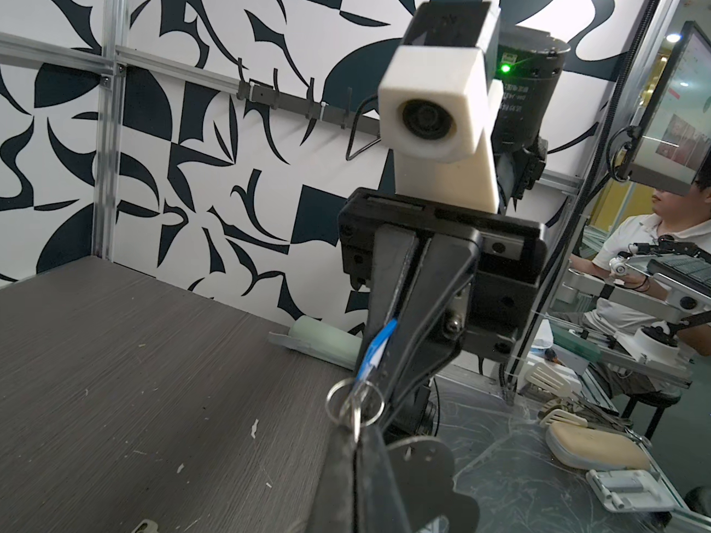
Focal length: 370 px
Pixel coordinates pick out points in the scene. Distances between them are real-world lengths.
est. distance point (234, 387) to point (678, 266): 73.0 cm
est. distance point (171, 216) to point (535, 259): 90.3 cm
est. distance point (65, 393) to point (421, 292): 60.5 cm
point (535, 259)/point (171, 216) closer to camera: Point (535, 259)
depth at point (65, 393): 53.2 cm
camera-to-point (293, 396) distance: 64.8 cm
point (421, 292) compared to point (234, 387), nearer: Point (421, 292)
